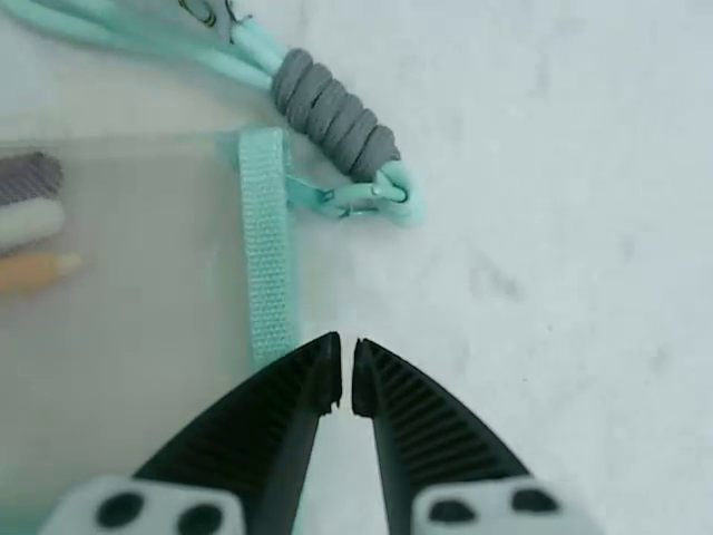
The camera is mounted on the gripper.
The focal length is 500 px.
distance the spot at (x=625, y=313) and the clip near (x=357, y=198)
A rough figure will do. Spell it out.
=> Ten centimetres.
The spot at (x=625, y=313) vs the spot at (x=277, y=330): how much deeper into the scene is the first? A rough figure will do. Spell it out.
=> Two centimetres.
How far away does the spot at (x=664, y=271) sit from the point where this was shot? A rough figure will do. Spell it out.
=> Seventeen centimetres.
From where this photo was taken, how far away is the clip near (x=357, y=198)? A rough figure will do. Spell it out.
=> Fifteen centimetres.
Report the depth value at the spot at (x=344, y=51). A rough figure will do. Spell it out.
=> Sixteen centimetres.
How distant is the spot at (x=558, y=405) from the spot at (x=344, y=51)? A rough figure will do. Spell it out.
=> Fourteen centimetres.
